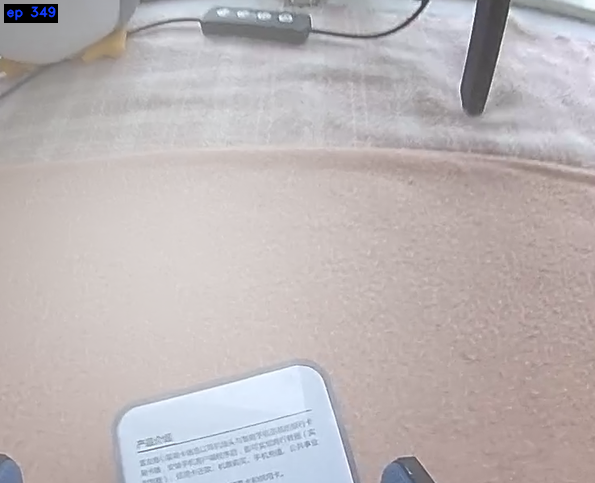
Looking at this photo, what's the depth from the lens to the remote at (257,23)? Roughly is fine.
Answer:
29 cm
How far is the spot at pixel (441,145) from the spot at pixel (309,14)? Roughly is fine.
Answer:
13 cm
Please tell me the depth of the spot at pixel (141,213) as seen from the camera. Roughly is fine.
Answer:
22 cm
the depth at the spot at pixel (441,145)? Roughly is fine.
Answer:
24 cm
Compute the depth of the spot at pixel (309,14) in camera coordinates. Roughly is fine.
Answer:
30 cm
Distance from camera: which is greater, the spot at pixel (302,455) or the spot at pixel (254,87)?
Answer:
the spot at pixel (254,87)
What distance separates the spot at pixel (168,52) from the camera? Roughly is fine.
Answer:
30 cm
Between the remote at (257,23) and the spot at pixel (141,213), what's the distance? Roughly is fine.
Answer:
15 cm
